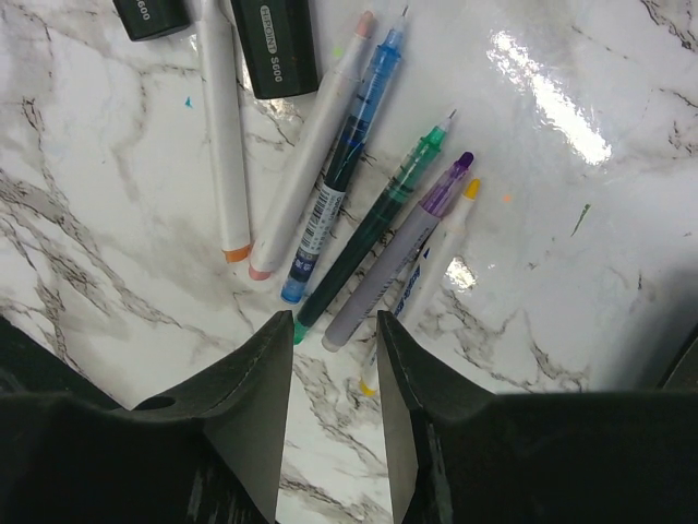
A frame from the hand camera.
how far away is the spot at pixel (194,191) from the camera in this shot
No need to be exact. Estimated at 19 cm.
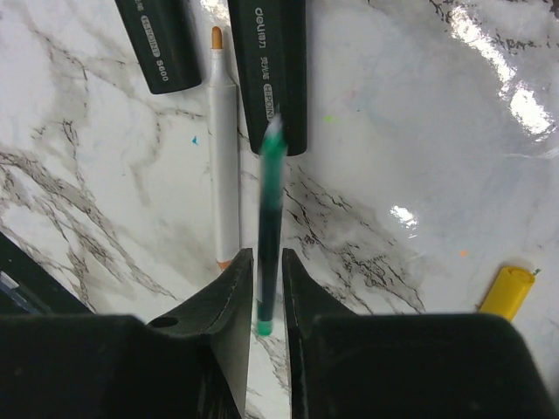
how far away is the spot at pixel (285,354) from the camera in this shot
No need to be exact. Estimated at 22 cm.
